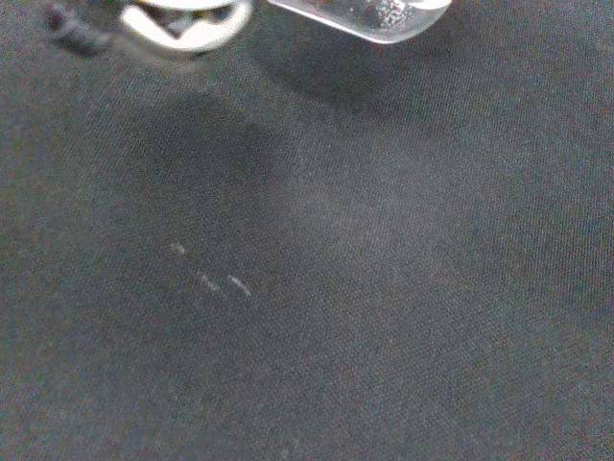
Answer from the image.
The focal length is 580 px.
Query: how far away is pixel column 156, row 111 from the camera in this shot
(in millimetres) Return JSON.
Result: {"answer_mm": 136}
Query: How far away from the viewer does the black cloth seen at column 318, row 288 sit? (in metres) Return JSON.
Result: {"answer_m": 0.127}
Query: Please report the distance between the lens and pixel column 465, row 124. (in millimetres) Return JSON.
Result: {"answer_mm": 148}
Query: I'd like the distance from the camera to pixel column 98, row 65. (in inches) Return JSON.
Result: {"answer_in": 5.4}
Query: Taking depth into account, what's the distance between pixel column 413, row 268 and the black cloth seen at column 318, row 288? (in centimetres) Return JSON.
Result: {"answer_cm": 2.2}
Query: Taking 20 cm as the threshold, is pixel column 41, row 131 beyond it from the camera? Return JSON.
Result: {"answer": false}
